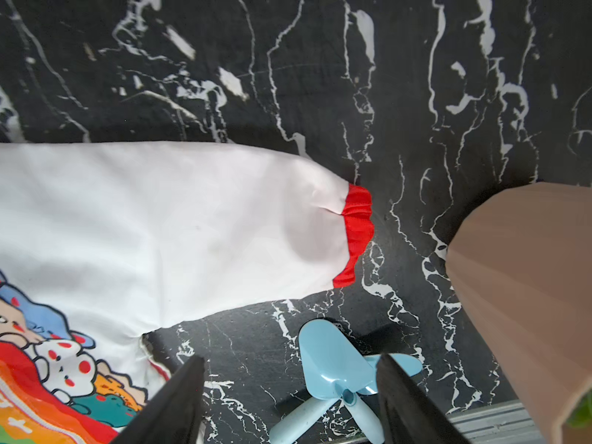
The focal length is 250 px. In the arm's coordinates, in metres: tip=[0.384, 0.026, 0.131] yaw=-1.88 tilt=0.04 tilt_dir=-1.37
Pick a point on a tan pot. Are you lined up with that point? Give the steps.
Tan pot: at (547, 293)
Spot straight below the gripper: (288, 243)
Error right in the picture ≈ 0.136 m
Error up in the picture ≈ 0.001 m
Picture right, in the arm's axes = (cos(yaw), sin(yaw)) = (cos(-1.88), sin(-1.88)) = (-0.304, -0.953)
Picture up, in the arm's axes = (-sin(yaw), cos(yaw)) = (0.953, -0.304)
Move = error right × picture right + error up × picture up = 0.136 × (-0.304, -0.953) + 0.001 × (0.953, -0.304) = (-0.040, -0.130) m
Target = tip + move = (0.384, 0.026) + (-0.040, -0.130) = (0.344, -0.104) m
Distance to move = √((-0.040)² + (-0.130)²) = 0.136 m
Lined up (within 0.02 m)? 0.136 ≥ 0.02, so no
